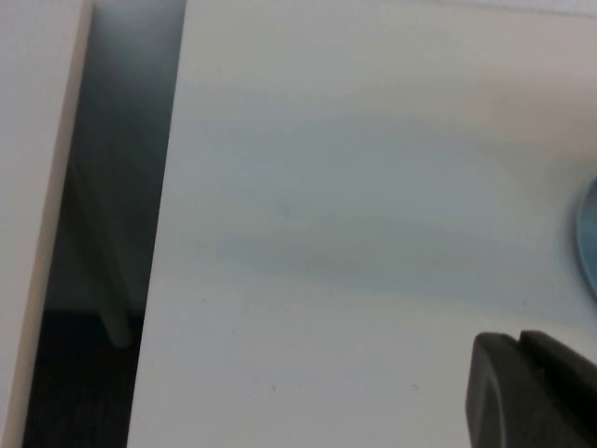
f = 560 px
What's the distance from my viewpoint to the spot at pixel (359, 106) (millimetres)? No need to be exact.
Approx. 457 mm.

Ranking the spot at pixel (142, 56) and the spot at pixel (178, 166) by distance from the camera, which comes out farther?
The spot at pixel (142, 56).

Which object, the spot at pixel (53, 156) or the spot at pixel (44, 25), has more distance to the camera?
The spot at pixel (44, 25).

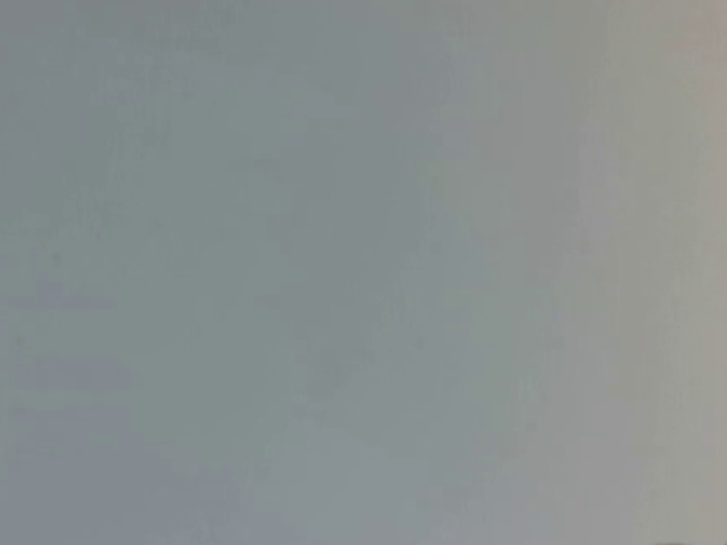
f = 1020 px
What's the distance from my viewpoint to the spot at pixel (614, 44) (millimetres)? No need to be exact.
Approx. 455 mm.

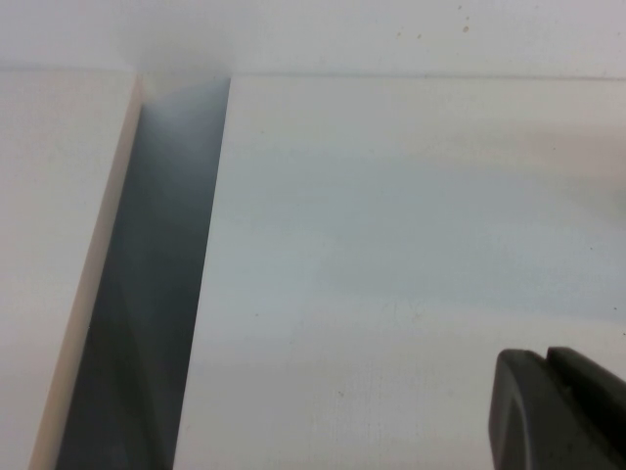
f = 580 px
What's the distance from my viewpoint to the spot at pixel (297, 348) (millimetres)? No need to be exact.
Approx. 310 mm.

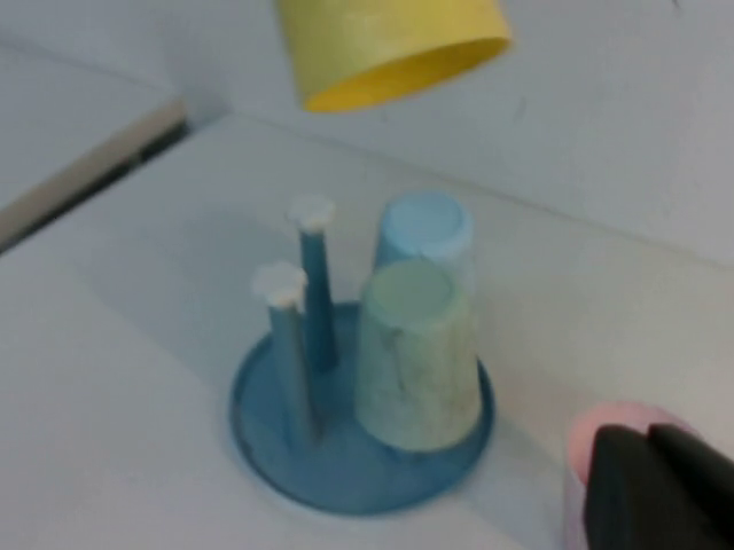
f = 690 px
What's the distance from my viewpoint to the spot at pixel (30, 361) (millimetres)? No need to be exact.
Approx. 546 mm.

